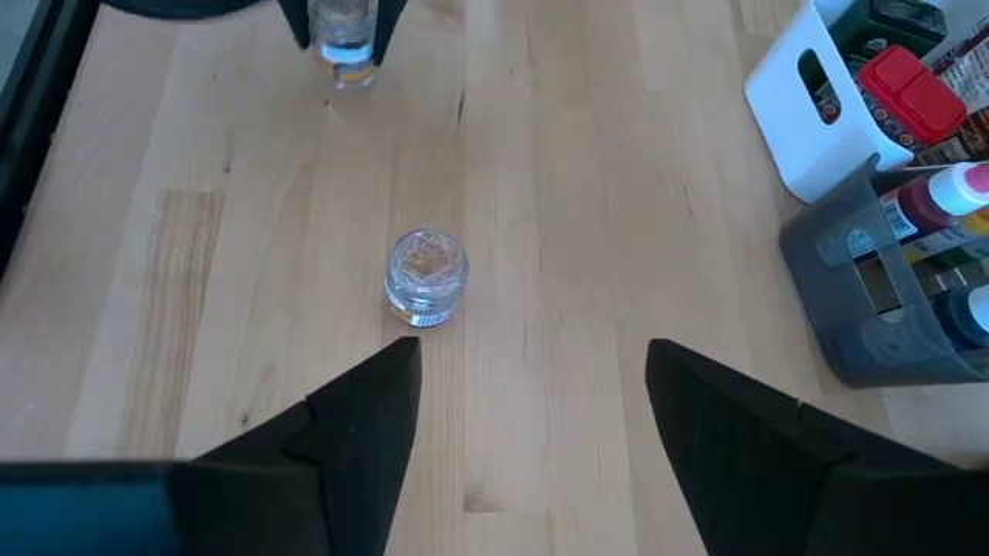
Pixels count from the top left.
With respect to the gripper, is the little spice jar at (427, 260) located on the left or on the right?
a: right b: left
b: left
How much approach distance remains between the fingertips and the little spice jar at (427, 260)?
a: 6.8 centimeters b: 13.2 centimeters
b: 13.2 centimeters
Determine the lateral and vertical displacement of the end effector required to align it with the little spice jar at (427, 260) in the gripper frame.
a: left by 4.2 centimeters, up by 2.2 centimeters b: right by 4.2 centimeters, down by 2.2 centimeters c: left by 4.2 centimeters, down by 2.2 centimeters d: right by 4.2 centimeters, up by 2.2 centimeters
c: left by 4.2 centimeters, down by 2.2 centimeters
